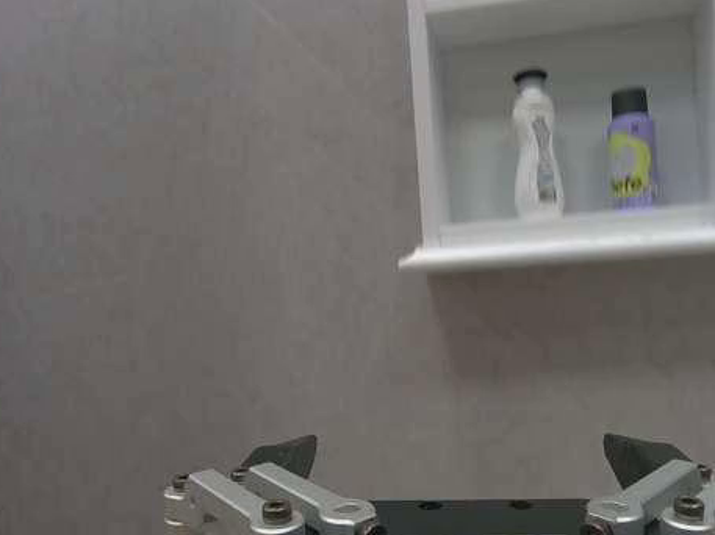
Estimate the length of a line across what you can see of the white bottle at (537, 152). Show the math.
True span ≈ 14.7 cm
Edge pixels: (536, 69), (539, 218)
Apparent span = sqrt((539 - 536)^2 + (218 - 69)^2) = 149 px
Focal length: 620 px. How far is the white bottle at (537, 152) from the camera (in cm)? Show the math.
Distance = focal length * true span / apparent span = 620 * 14.7 / 149 = 61.2 cm
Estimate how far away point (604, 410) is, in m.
0.670
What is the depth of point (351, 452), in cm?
73.1
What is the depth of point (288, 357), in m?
0.740
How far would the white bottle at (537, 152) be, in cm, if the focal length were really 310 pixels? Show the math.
Distance = focal length * true span / apparent span = 310 * 14.7 / 149 = 30.6 cm
